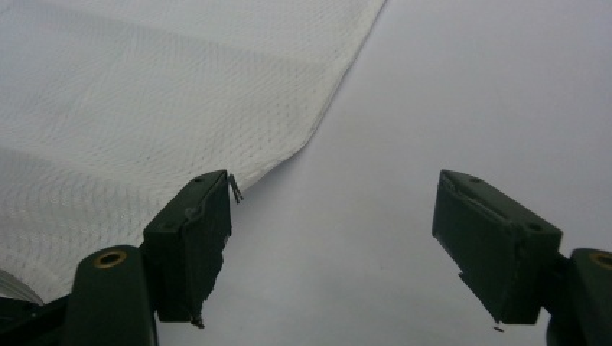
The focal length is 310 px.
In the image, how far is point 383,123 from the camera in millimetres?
215

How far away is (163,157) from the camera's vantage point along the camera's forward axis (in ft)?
0.702

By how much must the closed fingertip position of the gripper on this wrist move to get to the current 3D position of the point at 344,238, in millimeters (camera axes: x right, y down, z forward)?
(13, 30, 63)

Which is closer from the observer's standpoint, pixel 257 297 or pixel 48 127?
pixel 257 297

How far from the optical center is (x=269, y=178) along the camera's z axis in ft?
0.656

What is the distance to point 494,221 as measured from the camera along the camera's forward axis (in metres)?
0.073

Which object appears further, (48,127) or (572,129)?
(48,127)

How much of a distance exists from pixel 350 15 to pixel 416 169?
166 millimetres

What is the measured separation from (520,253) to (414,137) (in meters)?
0.148

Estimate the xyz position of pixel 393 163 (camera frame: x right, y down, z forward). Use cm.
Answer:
(5.5, -0.6, 19.8)

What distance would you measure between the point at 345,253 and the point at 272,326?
0.053 metres

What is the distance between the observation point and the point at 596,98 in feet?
0.687

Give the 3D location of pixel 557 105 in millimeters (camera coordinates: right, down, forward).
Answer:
(170, -45, 210)

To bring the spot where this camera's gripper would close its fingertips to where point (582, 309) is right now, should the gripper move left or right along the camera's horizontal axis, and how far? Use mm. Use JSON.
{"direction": "right", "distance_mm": 41}

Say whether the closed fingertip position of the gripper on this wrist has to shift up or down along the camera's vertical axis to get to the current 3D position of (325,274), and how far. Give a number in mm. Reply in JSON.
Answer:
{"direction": "down", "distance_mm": 48}

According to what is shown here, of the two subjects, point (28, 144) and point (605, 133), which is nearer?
point (605, 133)

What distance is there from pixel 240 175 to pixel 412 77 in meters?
0.146

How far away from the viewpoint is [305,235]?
0.178 metres

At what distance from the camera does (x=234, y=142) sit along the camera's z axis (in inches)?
8.52

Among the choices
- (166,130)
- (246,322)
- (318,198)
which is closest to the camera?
(246,322)

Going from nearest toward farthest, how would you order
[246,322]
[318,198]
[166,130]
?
[246,322] → [318,198] → [166,130]

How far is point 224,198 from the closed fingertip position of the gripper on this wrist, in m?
0.038

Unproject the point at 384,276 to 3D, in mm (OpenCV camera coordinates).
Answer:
(41, 54, 164)

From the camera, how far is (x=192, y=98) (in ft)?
0.791

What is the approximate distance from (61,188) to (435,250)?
0.236 m

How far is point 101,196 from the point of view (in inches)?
7.84

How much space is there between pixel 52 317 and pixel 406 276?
0.482 feet
